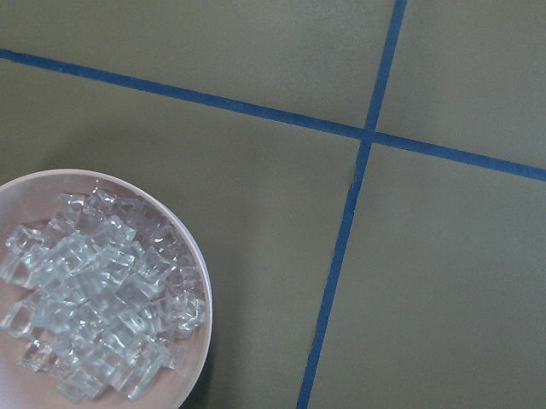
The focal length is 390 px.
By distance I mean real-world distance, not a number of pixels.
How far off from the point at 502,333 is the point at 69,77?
0.461 metres

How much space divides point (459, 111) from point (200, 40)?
9.51 inches

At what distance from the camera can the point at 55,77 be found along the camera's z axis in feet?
1.203

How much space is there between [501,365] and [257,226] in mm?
255

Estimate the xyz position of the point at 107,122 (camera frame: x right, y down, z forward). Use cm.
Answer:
(-15.5, -7.5, 36.6)

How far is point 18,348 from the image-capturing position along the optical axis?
0.330 meters

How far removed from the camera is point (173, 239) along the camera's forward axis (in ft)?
1.029

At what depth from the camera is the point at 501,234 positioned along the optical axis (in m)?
0.353

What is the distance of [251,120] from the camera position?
0.360 metres

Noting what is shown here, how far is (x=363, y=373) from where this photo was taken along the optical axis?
0.363 metres

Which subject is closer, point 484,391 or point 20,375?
point 20,375

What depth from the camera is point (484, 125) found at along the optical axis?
350 mm

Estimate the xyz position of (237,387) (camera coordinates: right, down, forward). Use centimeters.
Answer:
(-3.4, 17.2, 36.9)

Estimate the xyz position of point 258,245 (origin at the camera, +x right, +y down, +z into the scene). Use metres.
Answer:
(-0.014, 0.039, 0.363)

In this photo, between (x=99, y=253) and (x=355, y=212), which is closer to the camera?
(x=99, y=253)

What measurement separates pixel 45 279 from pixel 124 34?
0.226 metres

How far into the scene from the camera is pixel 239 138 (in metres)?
0.361

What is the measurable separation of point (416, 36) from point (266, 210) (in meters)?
0.205

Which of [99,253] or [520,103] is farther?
[520,103]

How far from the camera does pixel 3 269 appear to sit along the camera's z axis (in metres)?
0.325

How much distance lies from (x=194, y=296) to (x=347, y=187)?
0.535 ft
